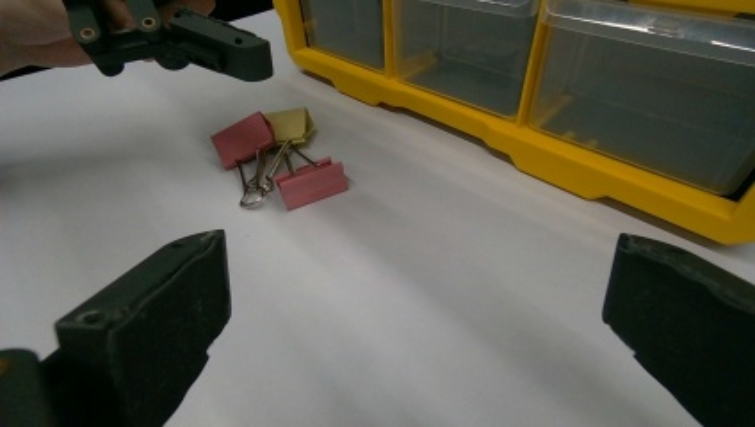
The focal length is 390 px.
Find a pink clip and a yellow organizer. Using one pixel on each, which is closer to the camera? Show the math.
Pink clip: pixel (312, 182), depth ≈ 24.5 cm
Yellow organizer: pixel (567, 79), depth ≈ 22.0 cm
Comparison: 22.0 < 24.5
Closer: yellow organizer
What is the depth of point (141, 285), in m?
0.066
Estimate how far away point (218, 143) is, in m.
0.278
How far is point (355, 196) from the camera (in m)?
0.253
